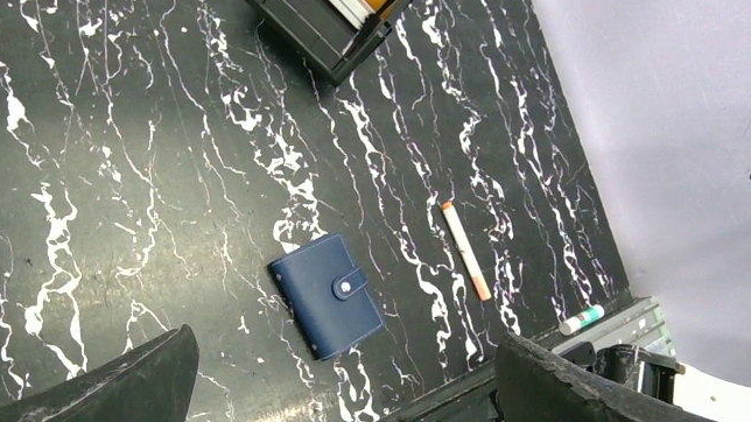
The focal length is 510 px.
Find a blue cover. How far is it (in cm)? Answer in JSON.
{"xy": [320, 276], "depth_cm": 47.4}
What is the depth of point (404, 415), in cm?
51.8
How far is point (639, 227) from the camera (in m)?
0.768
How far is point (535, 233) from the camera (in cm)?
67.4
